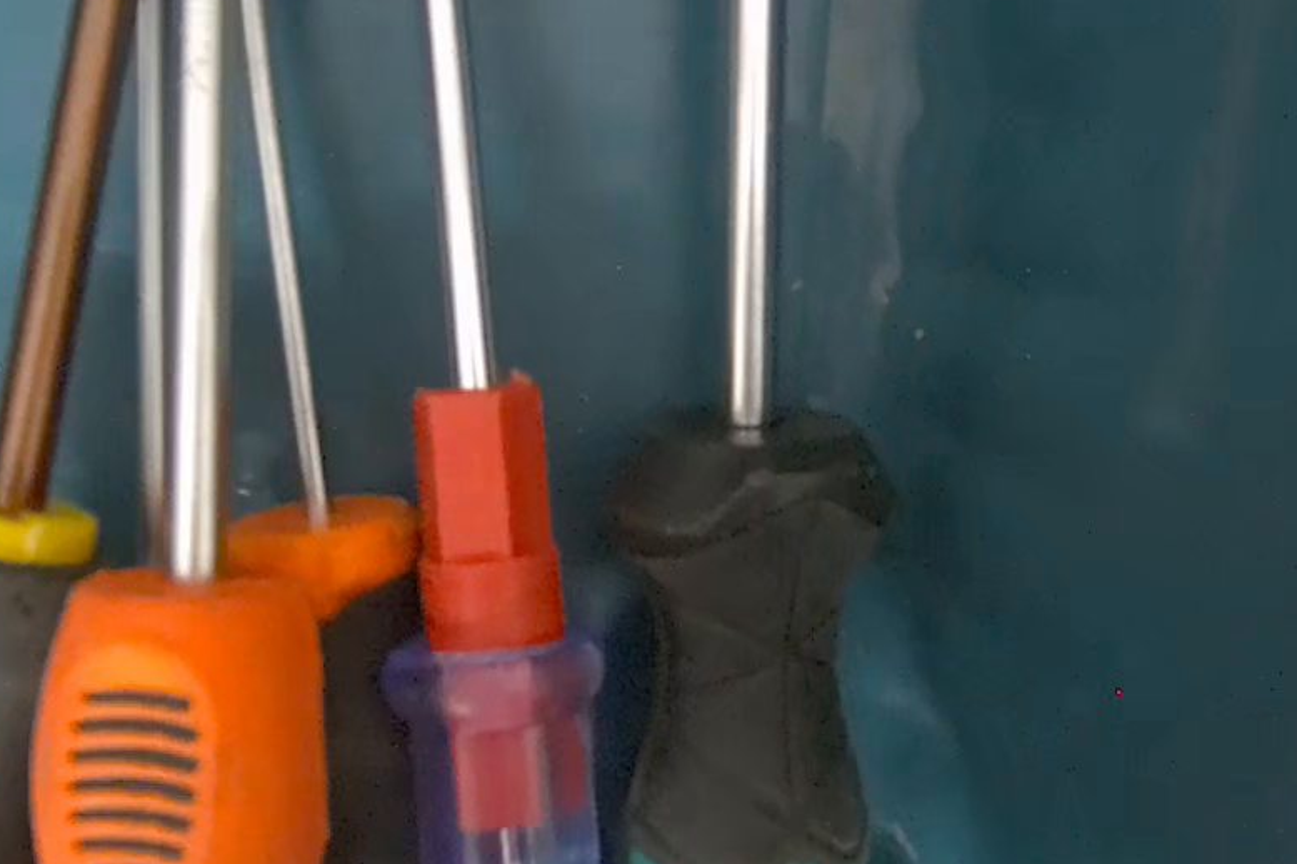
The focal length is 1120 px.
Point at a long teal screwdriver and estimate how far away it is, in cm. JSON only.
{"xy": [756, 501], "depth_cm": 10.3}
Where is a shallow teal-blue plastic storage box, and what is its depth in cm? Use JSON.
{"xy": [1201, 134], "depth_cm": 8.6}
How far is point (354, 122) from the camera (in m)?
0.109
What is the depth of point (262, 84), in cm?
10.5
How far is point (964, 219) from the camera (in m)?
0.116
